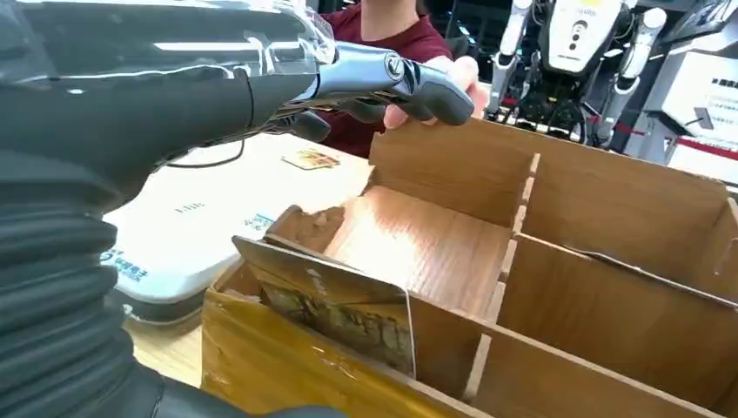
How far into the scene is the spot at <679, 186>, counting from the camera? (in cm) Answer in a sentence.
The z-distance from the camera to the spot at <679, 186> is 21.9 cm.
What's the depth to the spot at <197, 284>? (in cm) Answer in a sentence.
From the look of it, the spot at <197, 284> is 20.5 cm from the camera.
How far from the camera would you say the spot at <680, 181> is? (in cm) Answer in a sentence.
The photo places the spot at <680, 181> at a depth of 21.8 cm.
Let me know the depth of the spot at <673, 181>. (in cm) Answer in a sentence.
Along the camera's viewing axis, the spot at <673, 181> is 22.0 cm out.
Camera-to-spot at <578, 164> range? (in cm) Answer in a sentence.
Relative to the camera, the spot at <578, 164> sits at a depth of 23.4 cm.
